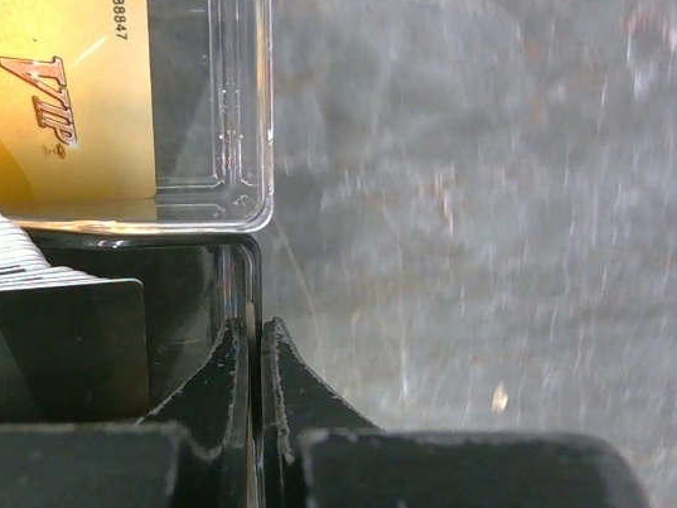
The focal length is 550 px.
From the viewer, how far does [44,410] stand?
12.9 cm

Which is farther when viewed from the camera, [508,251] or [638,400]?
[638,400]

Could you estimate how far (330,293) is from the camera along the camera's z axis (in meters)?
0.202

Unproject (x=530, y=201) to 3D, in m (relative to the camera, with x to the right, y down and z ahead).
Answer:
(0.071, -0.020, 0.216)

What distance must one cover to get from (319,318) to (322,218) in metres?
0.037

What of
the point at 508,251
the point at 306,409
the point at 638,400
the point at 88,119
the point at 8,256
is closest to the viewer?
the point at 306,409

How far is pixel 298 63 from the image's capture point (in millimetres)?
184

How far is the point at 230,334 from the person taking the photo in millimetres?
124

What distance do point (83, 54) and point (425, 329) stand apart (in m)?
0.151

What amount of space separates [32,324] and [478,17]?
6.82 inches

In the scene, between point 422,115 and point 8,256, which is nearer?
point 8,256

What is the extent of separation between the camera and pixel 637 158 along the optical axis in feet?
0.737

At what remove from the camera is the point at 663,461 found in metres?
0.257

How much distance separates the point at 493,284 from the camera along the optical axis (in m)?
0.219

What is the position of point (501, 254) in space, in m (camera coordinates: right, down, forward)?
(0.061, 0.000, 0.217)

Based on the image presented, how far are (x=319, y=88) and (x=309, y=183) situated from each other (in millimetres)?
32

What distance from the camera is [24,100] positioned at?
0.430 feet

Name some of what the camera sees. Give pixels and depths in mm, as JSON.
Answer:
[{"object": "credit cards", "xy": [9, 328], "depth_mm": 115}]
